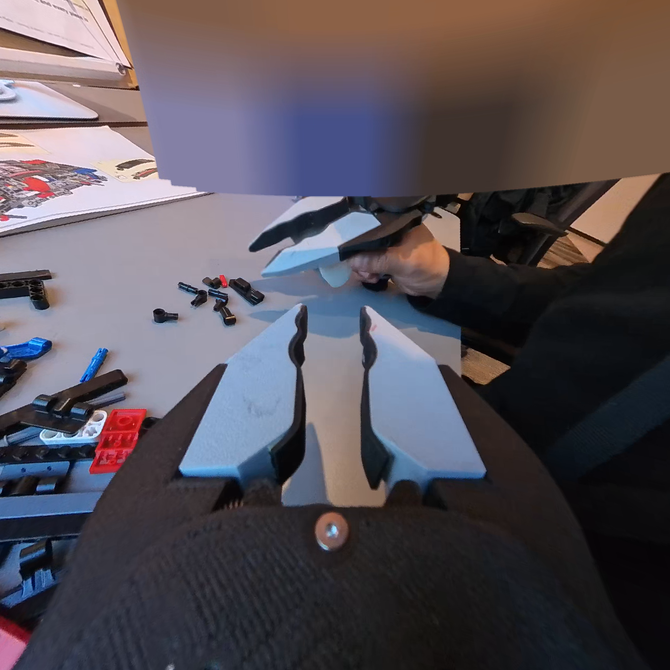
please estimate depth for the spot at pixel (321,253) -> 217mm.
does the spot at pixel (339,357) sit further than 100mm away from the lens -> Yes.
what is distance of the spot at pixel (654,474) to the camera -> 139mm.
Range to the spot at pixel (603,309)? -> 184mm.
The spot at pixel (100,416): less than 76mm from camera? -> No.
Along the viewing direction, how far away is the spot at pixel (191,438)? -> 70mm.
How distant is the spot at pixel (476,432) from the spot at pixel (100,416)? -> 179mm.
